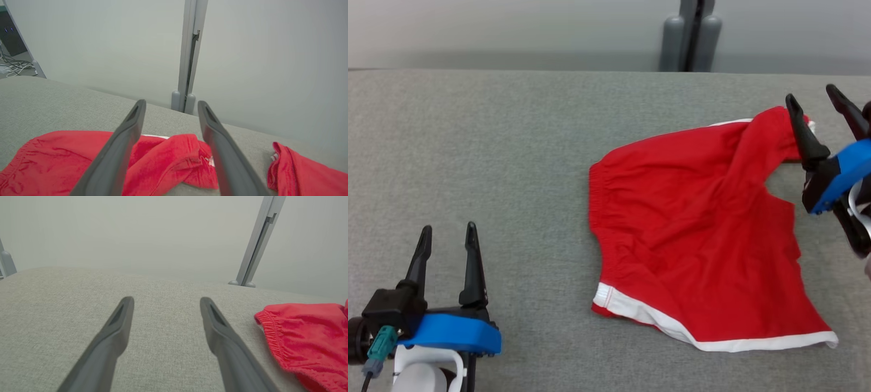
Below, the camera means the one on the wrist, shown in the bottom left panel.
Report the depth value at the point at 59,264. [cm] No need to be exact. 72 centimetres, roughly.
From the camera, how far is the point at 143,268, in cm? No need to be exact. The point at 143,268 sits about 71 centimetres away.
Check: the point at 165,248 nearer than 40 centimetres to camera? Nope.
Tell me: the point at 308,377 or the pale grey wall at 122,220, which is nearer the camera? The point at 308,377 is in front.
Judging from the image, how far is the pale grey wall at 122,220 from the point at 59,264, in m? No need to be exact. Roughly 0.35 metres.
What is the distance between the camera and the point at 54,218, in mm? Maybe 626 millimetres.
